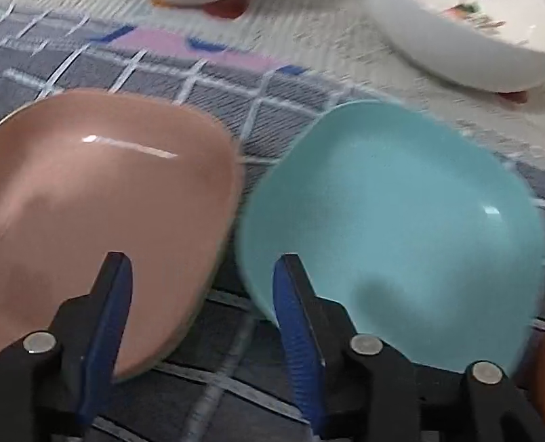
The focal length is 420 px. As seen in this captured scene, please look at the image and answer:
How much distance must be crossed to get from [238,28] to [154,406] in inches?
10.30

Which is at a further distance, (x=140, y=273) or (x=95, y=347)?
(x=140, y=273)

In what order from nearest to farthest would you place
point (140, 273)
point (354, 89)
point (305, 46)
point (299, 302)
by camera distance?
point (299, 302) → point (140, 273) → point (354, 89) → point (305, 46)

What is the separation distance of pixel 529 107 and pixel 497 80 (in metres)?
0.071

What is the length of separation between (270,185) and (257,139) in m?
0.052

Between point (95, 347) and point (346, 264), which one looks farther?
point (346, 264)

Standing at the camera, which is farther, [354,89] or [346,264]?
[354,89]

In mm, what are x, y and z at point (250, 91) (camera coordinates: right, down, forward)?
(-12, -75, 236)

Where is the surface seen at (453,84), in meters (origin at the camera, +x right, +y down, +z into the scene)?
(0.138, -0.094, 0.279)

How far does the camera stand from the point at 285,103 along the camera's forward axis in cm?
23.5

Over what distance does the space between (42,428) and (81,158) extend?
0.174 m

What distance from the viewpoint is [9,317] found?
15.6cm

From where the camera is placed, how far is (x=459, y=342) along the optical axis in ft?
0.595

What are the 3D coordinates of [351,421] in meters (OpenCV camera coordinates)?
(0.015, 0.035, 0.066)

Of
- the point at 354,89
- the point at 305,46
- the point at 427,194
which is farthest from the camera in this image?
the point at 305,46

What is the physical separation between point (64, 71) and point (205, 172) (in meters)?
0.130

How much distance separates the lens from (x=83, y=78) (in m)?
0.231

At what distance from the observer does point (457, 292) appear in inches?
7.73

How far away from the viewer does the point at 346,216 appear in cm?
21.1

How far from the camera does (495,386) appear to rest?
0.066 m

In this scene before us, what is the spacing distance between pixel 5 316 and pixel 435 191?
0.226m

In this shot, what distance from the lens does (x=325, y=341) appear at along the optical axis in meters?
0.082

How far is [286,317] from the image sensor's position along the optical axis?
0.100 meters
